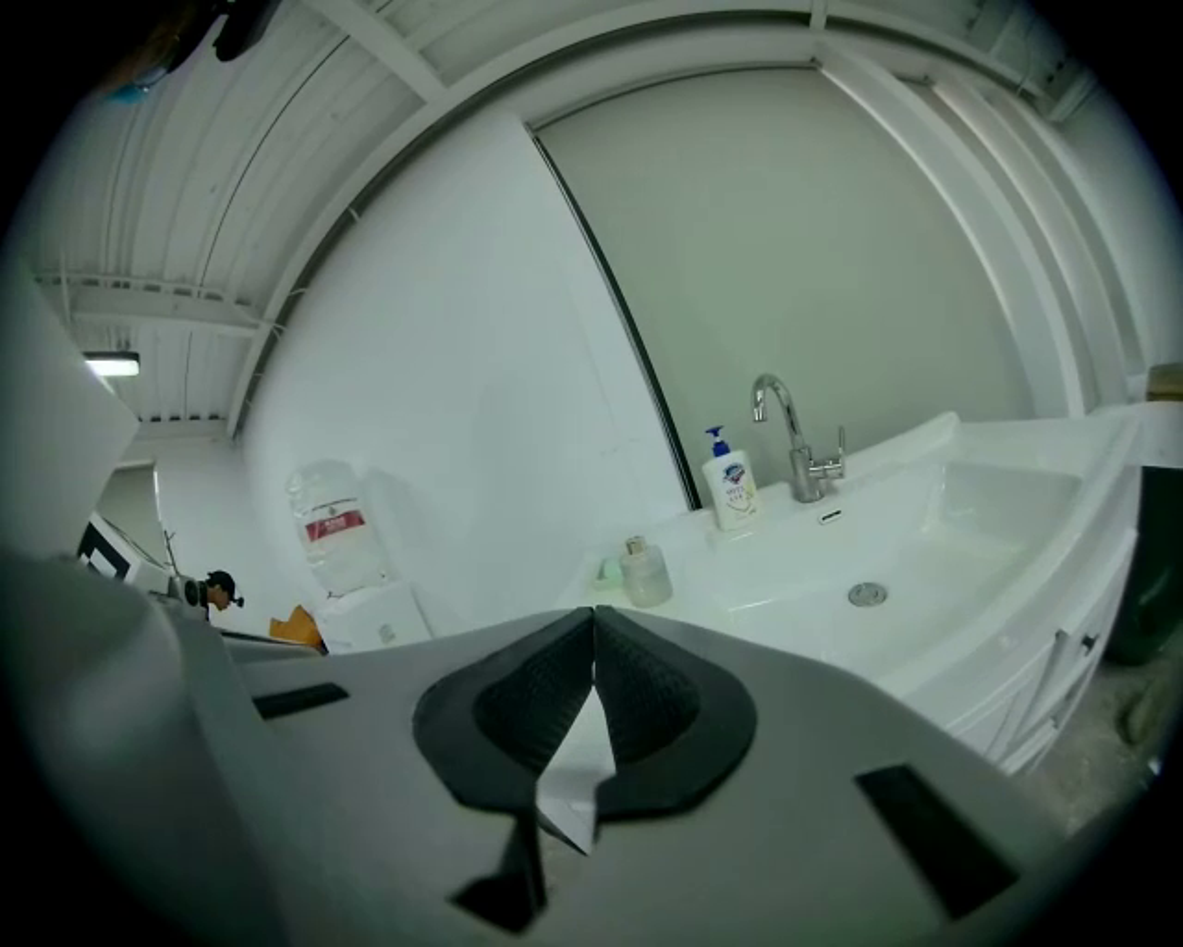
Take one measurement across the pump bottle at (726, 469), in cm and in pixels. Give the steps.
Actual span ≈ 18.8 cm
Opposite edges: (714, 430), (744, 524)
Apparent span = √((744 − 714)² + (524 − 430)²) = 99 px
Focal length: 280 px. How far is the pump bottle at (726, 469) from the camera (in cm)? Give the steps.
Distance from the camera = focal length × actual span / apparent span = 280 × 18.8 / 99 = 53.2 cm
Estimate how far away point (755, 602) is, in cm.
41.6
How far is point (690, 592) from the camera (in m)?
0.401
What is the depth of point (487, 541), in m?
0.763
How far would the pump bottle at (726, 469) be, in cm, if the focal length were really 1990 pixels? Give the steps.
Distance from the camera = focal length × actual span / apparent span = 1990 × 18.8 / 99 = 377.9 cm
